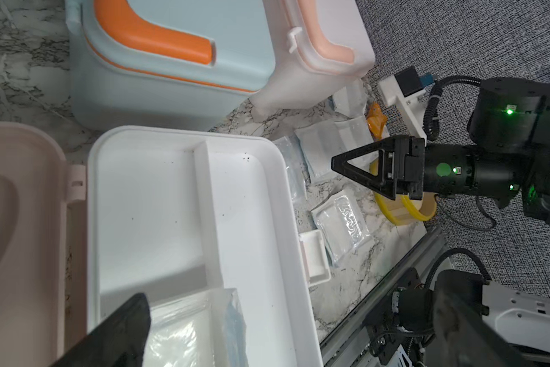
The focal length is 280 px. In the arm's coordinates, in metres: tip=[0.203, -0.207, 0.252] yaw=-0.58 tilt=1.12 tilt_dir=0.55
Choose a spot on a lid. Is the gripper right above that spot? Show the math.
Lid: at (173, 8)
Going straight down, the gripper lands at: (150, 306)
Error right in the picture ≈ -0.041 m, ignoring height (the point only appears right of the landing spot because of the viewpoint)
Error up in the picture ≈ 0.183 m
Picture right, in the arm's axes = (cos(yaw), sin(yaw)) = (cos(-0.58), sin(-0.58)) = (0.836, -0.548)
Picture up, in the arm's axes = (-sin(yaw), cos(yaw)) = (0.548, 0.836)
Move = error right * picture right + error up * picture up = -0.041 * (0.836, -0.548) + 0.183 * (0.548, 0.836) = (0.066, 0.175) m
Target = tip + move = (0.203, -0.207) + (0.066, 0.175) = (0.269, -0.032) m
Distance to move = sqrt(0.066^2 + 0.175^2) = 0.187 m
Lined up (within 0.02 m)? 0.187 >= 0.02, so no
